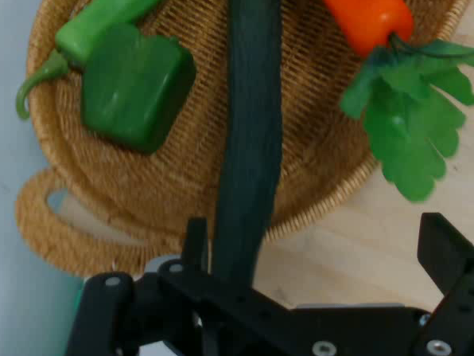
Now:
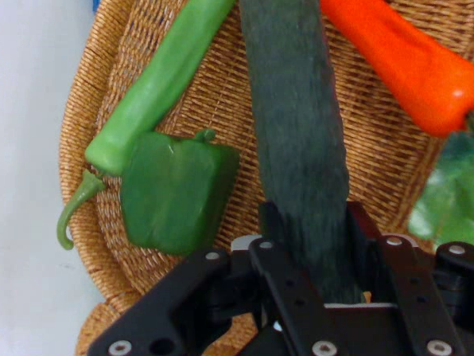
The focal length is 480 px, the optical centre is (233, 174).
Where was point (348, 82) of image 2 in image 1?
[299, 24]
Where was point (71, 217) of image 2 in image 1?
[31, 89]
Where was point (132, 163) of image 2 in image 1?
[99, 49]
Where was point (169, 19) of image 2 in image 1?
out of view
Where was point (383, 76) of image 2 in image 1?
[331, 2]
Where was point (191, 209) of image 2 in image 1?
[147, 97]
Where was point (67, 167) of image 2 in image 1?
[36, 45]
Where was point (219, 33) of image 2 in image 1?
out of view
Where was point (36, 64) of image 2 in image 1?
out of view
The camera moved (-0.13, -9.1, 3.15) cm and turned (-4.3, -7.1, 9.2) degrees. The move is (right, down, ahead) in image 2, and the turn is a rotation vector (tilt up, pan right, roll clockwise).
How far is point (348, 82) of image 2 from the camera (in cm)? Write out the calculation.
Same point in image 1: (299, 24)
Lens distortion: small
Corrected for the turn = (299, 24) rotated by (4.3, 7.1, -9.2) degrees = (334, -34)
Parallax in y = -34 − 82 = -116 px
Pixels from centre = -34 − 174 = -208 px
Depth = (focal length × move down − pixels from centre × move ahead) / parallax = (480 × (-9.1) − (-208) × 3.15) / (-116) = (-4368 − (-655.2)) / (-116) = -3712.8 / (-116) = 32.0 cm
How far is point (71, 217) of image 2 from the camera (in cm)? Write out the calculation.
Same point in image 1: (31, 89)
Lens distortion: small
Corrected for the turn = (31, 89) rotated by (4.3, 7.1, -9.2) degrees = (82, 84)
Parallax in y = 84 − 217 = -133 px
Pixels from centre = 84 − 174 = -90 px
Depth = (focal length × move down − pixels from centre × move ahead) / parallax = (480 × (-9.1) − (-90) × 3.15) / (-133) = (-4368 − (-283.5)) / (-133) = -4084.5 / (-133) = 30.7 cm
